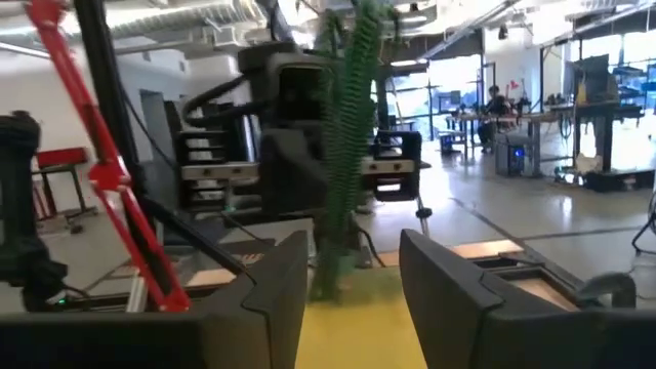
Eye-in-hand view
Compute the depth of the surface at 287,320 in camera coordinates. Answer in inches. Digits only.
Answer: 2.9
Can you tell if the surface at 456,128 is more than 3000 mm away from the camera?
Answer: yes
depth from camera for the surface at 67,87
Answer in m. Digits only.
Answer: 0.439
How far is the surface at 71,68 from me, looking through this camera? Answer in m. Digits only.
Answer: 0.436
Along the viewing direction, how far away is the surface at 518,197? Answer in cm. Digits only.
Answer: 360.1
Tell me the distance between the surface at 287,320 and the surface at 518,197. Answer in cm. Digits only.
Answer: 411.1
